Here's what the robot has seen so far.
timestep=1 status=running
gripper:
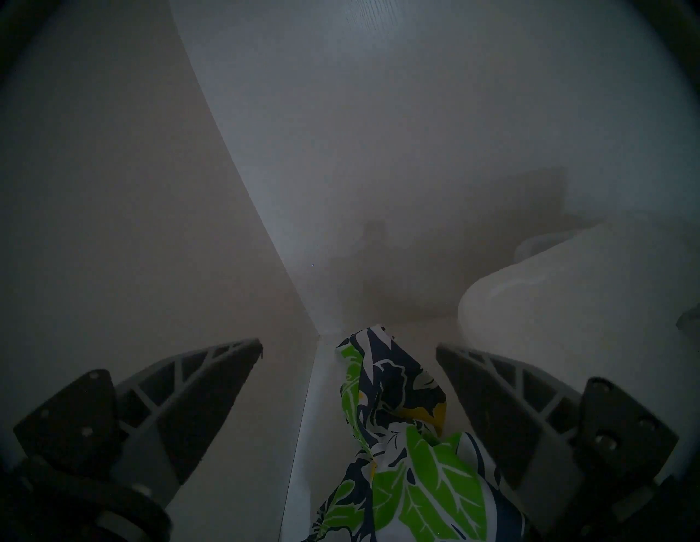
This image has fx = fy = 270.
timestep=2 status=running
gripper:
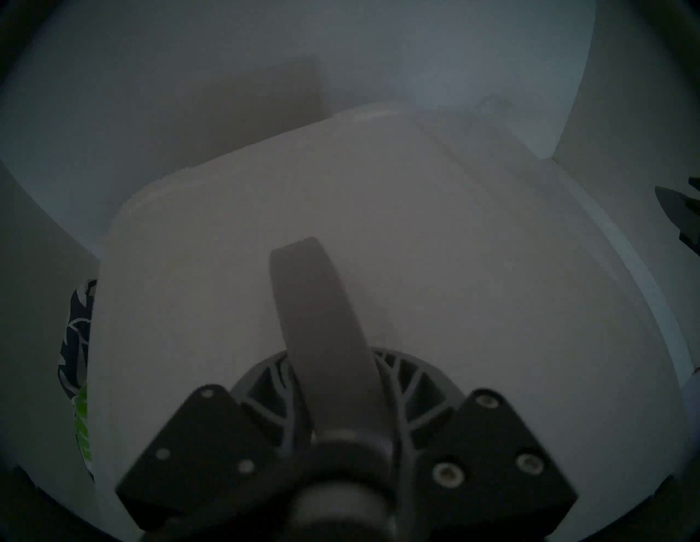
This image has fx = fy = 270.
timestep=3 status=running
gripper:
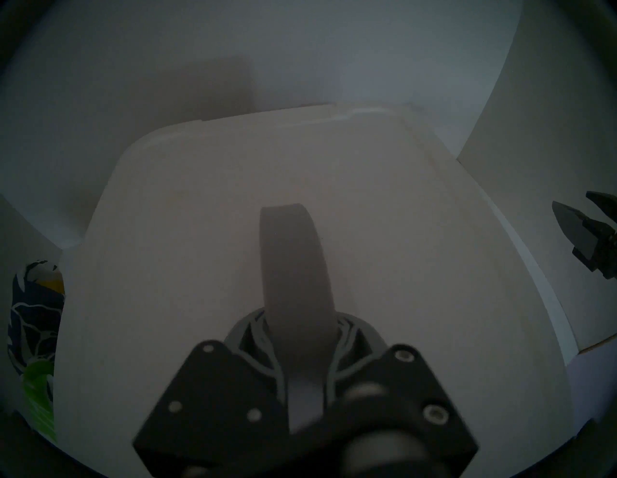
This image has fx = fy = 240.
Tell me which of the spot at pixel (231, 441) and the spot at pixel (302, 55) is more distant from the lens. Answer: That's the spot at pixel (302, 55).
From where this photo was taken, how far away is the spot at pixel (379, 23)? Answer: Around 26.7 cm.
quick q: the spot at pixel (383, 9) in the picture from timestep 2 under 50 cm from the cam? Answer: Yep.
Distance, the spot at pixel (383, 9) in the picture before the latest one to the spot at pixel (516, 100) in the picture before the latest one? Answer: Best guess: 28.1 cm.
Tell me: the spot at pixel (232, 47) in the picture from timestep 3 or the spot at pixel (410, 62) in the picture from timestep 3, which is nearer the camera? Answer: The nearer one is the spot at pixel (232, 47) in the picture from timestep 3.
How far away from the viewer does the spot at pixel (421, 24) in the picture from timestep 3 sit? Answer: 27.6 cm or so.
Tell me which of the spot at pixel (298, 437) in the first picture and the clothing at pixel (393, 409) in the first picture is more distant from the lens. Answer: The spot at pixel (298, 437) in the first picture is further.
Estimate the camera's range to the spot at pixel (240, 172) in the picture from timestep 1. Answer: Maybe 38.9 cm.
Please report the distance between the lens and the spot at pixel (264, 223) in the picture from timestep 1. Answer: It's 43.9 cm away.
